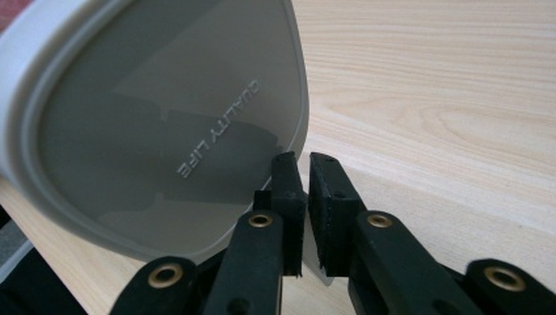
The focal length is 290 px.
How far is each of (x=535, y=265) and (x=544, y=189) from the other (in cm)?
4.9

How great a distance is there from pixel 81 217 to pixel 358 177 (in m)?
0.180

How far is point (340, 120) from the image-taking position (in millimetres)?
248

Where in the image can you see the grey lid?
(164, 125)

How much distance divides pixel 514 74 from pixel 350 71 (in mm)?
129

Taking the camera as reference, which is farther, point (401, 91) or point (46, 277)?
point (46, 277)

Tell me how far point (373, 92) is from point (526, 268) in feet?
0.535

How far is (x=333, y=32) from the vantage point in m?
0.320

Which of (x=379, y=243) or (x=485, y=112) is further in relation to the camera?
(x=485, y=112)

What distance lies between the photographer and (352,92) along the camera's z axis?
26.2 centimetres

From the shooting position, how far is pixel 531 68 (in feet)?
0.722

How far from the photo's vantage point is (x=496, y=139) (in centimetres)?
19.7

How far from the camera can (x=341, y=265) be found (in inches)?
3.11

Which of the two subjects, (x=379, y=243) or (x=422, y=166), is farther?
(x=422, y=166)

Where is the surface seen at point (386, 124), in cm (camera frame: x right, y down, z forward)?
(8.8, -2.7, 23.2)

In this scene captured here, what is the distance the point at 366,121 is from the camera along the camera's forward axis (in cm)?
23.9

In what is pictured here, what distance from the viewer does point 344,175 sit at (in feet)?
0.294

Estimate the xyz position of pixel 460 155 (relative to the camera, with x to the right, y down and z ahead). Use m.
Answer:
(0.129, -0.001, 0.199)
